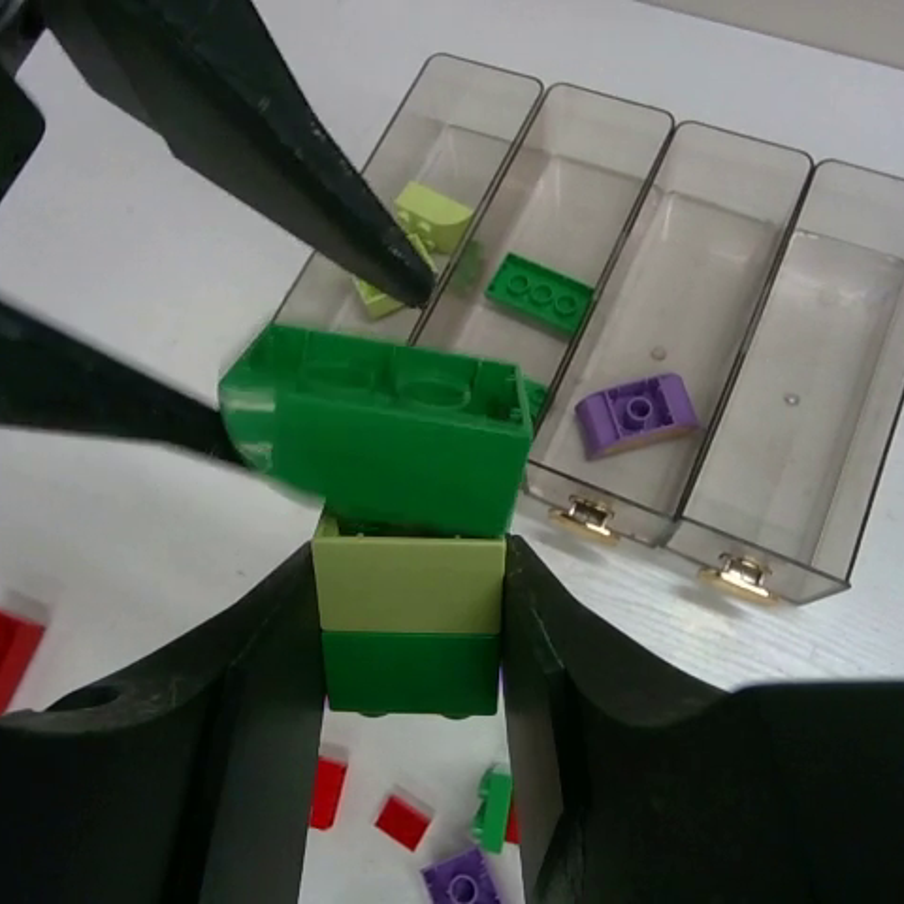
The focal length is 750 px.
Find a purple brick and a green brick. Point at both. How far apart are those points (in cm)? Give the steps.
Purple brick: at (641, 413), depth ~ 41.6 cm
Green brick: at (377, 673), depth ~ 13.7 cm
Gap in the image plane ~ 13.9 cm
Depth gap = 41.6 - 13.7 = 27.9 cm
Total distance = sqrt(gap in the image plane**2 + depth gap**2) = sqrt(13.9**2 + 27.9**2) = 31.2 cm
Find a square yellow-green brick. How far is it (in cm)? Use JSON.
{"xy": [420, 584], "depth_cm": 12.7}
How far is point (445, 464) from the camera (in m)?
0.12
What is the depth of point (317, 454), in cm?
11.7
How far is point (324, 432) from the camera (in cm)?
11.4
